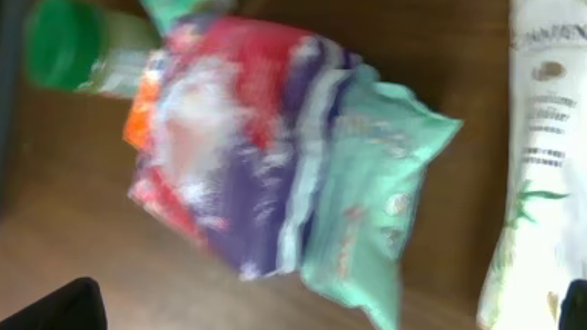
Q: If the wrist camera rolled 180 degrees about its lens axis, on which side of the green lid would the mint-green packet at 390,134 appear, right or left?
A: Left.
Q: When the green lid and the mint-green packet at 390,134 are slid together sideways, which edge of the mint-green packet at 390,134 makes contact, left or right?
A: Left.
Q: Using a camera frame where z increases straight out from the lens, is the z value of the mint-green packet at 390,134 larger than that of the green lid?
A: No.
